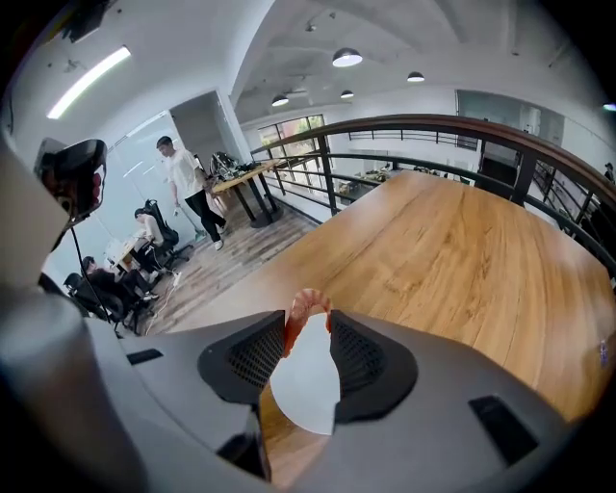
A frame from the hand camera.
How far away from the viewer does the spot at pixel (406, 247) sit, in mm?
212 millimeters
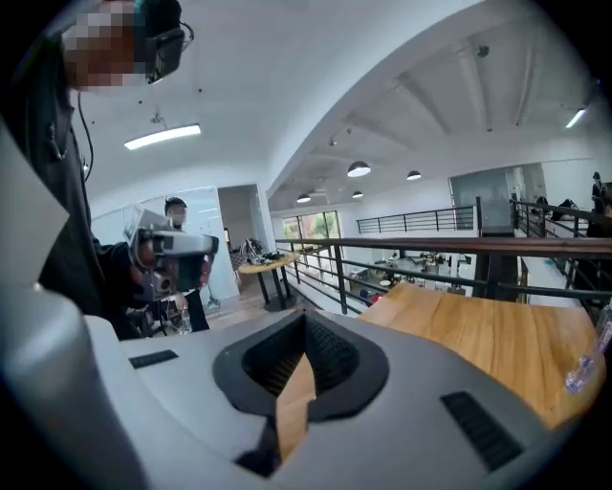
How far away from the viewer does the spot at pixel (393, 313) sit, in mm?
361 millimeters
